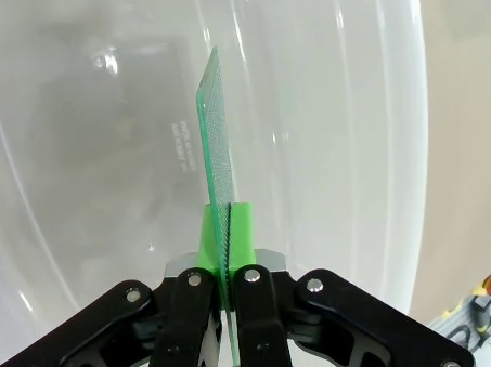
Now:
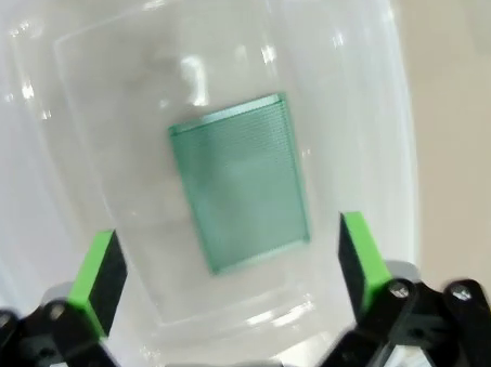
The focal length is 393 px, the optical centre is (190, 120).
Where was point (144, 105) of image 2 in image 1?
[75, 65]
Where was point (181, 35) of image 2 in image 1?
out of view
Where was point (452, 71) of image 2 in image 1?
[426, 50]
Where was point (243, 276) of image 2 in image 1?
hidden
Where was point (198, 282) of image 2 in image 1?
hidden
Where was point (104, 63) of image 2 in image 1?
[27, 10]
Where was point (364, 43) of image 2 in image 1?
out of view
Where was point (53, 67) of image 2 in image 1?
out of view
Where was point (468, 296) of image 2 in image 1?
on the gripper
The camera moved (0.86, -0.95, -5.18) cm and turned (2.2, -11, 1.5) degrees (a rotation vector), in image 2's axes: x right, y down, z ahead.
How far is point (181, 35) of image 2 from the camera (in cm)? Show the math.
In image 1: out of view, so can't triangulate
Depth by eye ≈ 24.7 cm
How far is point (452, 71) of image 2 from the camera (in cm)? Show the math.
In image 1: (426, 50)
Lens distortion: too large to triangulate
Depth by eye ≈ 27.8 cm
